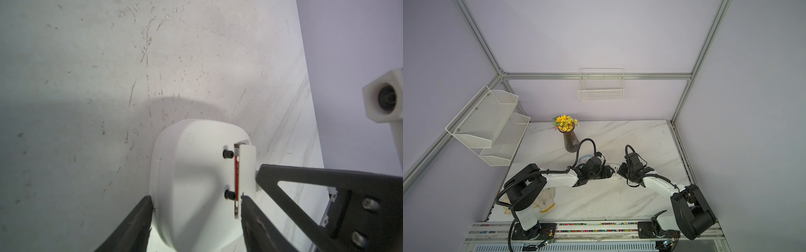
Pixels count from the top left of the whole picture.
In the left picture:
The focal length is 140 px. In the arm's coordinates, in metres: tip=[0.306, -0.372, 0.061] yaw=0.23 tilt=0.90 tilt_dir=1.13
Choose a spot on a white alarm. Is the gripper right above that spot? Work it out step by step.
White alarm: at (192, 175)
Where the gripper would land: (198, 204)
Offset right in the picture: about -0.006 m
Offset up in the picture: about 0.018 m
Picture right, in the arm's axes = (cos(yaw), sin(yaw)) = (cos(0.23), sin(0.23)) = (0.974, 0.228)
Picture up, in the arm's axes = (-sin(yaw), cos(yaw)) = (-0.228, 0.974)
Move = offset right * picture right + offset up * picture up = -0.006 * (0.974, 0.228) + 0.018 * (-0.228, 0.974) = (-0.010, 0.016) m
Target = tip + move = (0.306, -0.372) + (-0.010, 0.016) = (0.296, -0.356) m
Length of the move = sqrt((-0.010)^2 + 0.016^2) = 0.019 m
Lined up (within 0.02 m)? 0.019 < 0.02, so yes
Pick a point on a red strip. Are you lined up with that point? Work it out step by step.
Red strip: at (236, 172)
Where the gripper would land: (198, 204)
Offset right in the picture: about 0.040 m
Offset up in the picture: about 0.015 m
Picture right, in the arm's axes = (cos(yaw), sin(yaw)) = (cos(0.23), sin(0.23)) = (0.974, 0.228)
Picture up, in the arm's axes = (-sin(yaw), cos(yaw)) = (-0.228, 0.974)
Move = offset right * picture right + offset up * picture up = 0.040 * (0.974, 0.228) + 0.015 * (-0.228, 0.974) = (0.036, 0.024) m
Target = tip + move = (0.306, -0.372) + (0.036, 0.024) = (0.342, -0.348) m
Length of the move = sqrt(0.036^2 + 0.024^2) = 0.043 m
Lined up (within 0.02 m)? 0.043 >= 0.02, so no
